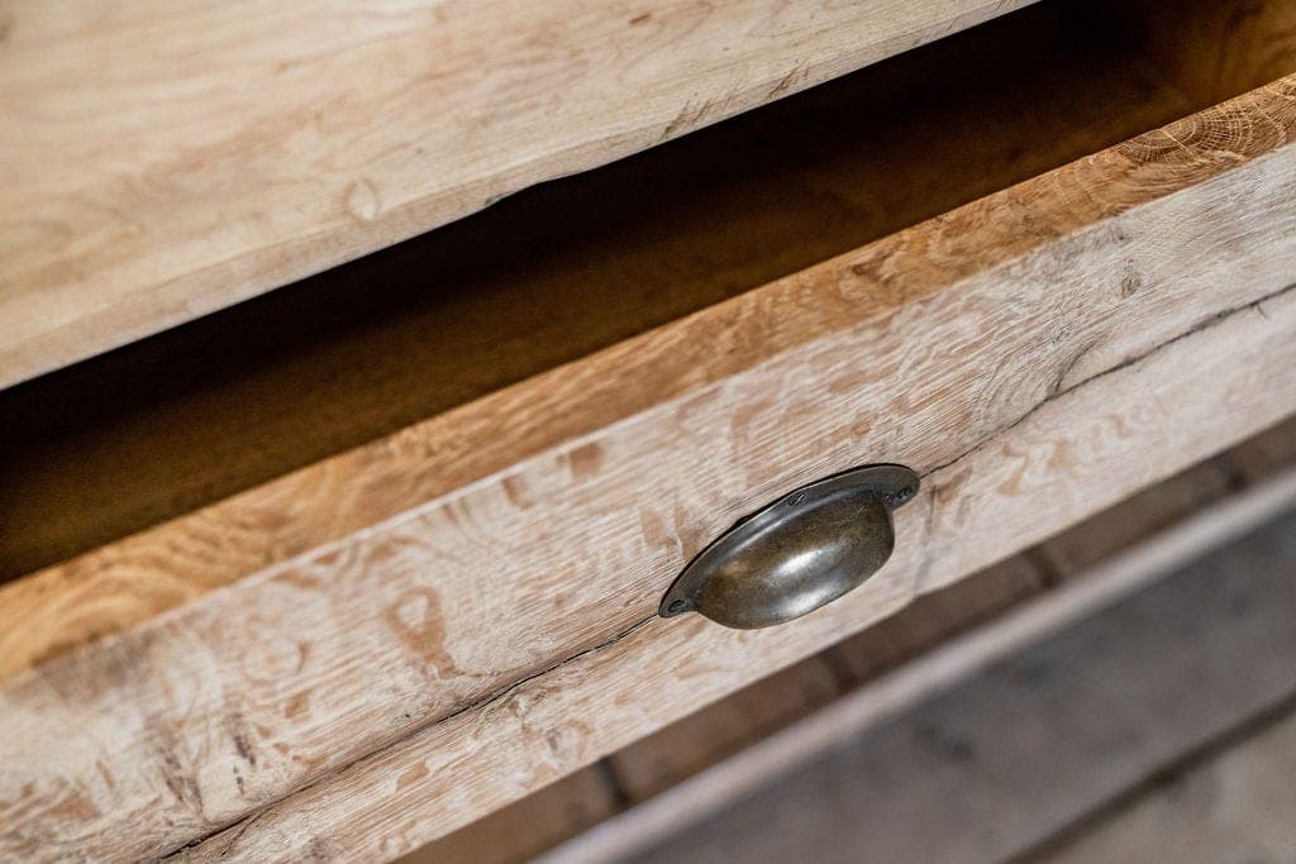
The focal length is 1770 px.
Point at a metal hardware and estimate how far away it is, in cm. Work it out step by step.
Pixel: (796, 550)
Edges: (661, 615), (915, 486)
Span in pixels = sqrt((915 - 661)^2 + (615 - 486)^2) = 285 px
Physical span ≈ 9.0 cm
Distance = focal length * physical span / span in pixels = 1770 * 9.0 / 285 = 55.9 cm
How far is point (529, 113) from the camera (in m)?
0.513
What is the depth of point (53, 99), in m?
0.472
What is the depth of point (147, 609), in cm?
45.8
